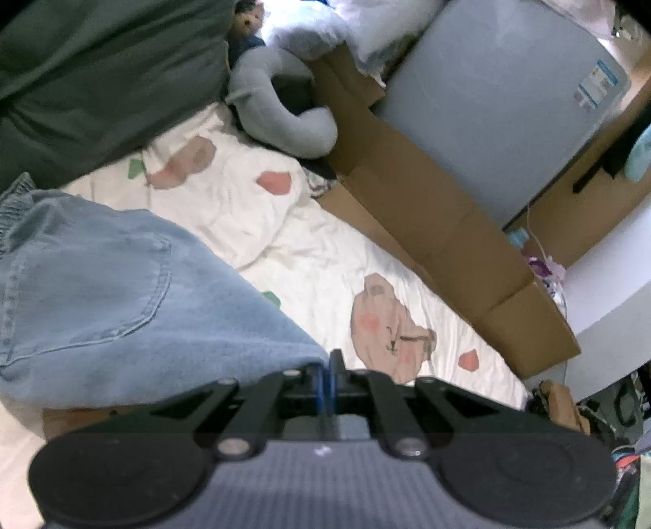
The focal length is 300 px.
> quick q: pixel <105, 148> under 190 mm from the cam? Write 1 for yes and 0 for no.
0
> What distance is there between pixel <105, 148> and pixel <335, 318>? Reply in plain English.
I get 489 mm.
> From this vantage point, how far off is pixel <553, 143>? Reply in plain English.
It's about 452 mm away.
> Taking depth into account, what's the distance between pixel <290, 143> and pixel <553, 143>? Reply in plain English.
I'd say 549 mm.
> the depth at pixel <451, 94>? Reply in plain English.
The camera is 533 mm from pixel <451, 94>.
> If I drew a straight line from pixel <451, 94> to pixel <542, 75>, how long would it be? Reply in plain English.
220 mm
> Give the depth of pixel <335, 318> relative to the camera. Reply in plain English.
About 514 mm from the camera.
